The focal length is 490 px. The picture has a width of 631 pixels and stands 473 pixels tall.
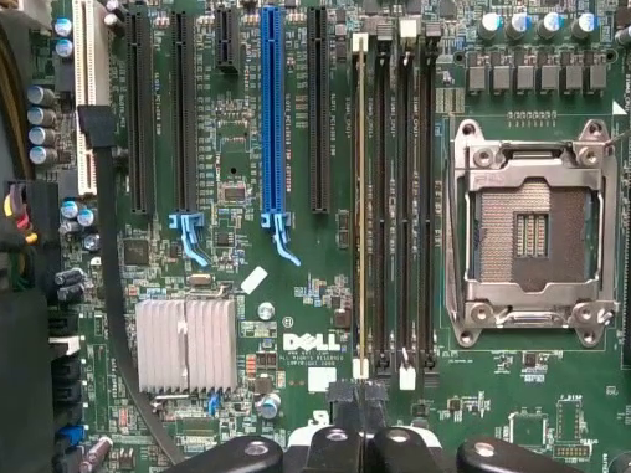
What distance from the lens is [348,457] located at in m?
0.10

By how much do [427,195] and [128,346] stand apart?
15.8 cm

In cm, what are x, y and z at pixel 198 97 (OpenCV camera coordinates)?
(-5.4, -6.4, 22.6)

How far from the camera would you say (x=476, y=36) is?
0.708 feet

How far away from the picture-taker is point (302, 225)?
0.23 metres

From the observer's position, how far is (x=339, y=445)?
10.4 centimetres

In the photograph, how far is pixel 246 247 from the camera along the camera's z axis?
0.752 feet

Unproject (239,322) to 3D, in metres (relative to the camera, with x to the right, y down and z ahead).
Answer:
(-0.036, 0.040, 0.232)

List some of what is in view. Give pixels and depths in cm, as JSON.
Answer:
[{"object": "ribbed silver heatsink", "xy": [184, 345], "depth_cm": 22.5}, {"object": "empty processor socket", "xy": [534, 231], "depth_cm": 21.9}]

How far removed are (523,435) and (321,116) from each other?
176 millimetres

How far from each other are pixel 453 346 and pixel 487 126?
0.10 metres

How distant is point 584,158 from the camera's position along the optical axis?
210 millimetres

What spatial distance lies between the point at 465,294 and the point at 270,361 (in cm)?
9.6

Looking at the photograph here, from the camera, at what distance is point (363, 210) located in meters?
0.22

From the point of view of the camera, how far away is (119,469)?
241 mm
